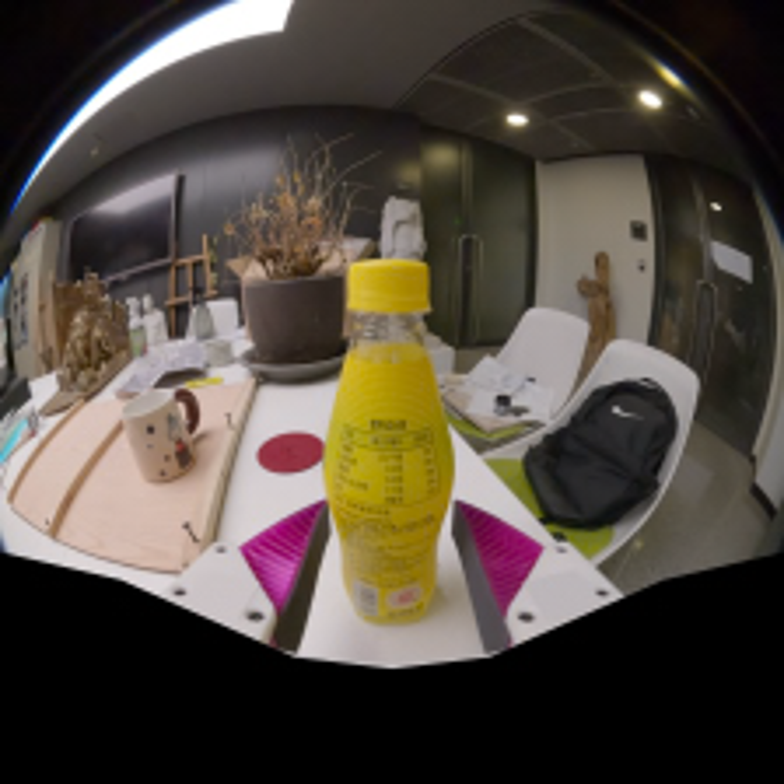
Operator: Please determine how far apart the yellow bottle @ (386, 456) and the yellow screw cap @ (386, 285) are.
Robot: 2.5 inches
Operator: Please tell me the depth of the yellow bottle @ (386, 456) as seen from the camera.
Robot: 4.6 inches
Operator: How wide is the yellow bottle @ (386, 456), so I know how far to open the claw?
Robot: 2.0 inches
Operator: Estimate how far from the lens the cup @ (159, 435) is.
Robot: 11.0 inches
